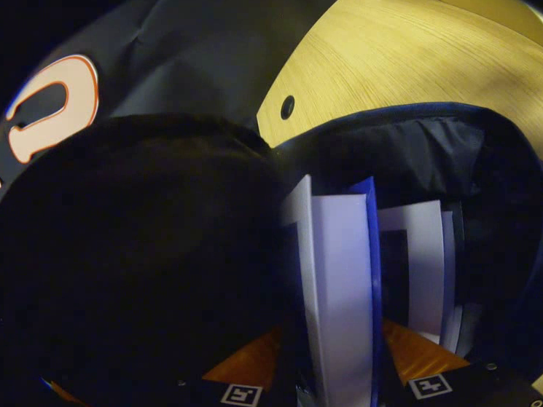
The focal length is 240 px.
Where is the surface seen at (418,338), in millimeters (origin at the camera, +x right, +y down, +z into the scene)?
(67, 73, 76)

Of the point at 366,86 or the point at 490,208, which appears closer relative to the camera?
the point at 490,208

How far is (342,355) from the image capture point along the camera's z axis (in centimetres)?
7.8

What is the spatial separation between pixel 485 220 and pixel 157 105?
549 millimetres

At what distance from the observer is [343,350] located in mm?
78

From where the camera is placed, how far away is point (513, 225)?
8.6cm

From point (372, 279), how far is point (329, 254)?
0.92 inches

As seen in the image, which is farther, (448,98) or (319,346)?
(448,98)

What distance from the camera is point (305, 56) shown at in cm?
37.1

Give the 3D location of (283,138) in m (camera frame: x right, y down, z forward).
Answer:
(0.019, -0.150, 0.458)

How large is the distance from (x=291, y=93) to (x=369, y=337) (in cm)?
47.1

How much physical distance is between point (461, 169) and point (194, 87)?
1.579 feet

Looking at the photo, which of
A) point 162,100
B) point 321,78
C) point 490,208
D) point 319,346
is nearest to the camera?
point 319,346

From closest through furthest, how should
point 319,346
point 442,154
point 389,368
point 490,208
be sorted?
1. point 389,368
2. point 319,346
3. point 490,208
4. point 442,154

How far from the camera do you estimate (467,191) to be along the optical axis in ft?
0.416

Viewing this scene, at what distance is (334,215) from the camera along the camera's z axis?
9.2 centimetres

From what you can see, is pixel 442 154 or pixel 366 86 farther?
pixel 366 86

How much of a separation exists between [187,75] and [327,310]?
1.574ft

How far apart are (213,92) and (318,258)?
0.499 metres

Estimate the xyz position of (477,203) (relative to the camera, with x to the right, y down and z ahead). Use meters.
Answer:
(0.143, -0.005, 0.118)

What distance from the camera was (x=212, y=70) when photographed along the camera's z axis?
1.253ft

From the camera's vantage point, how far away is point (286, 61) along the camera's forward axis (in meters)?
0.441

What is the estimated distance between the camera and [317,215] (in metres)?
0.091
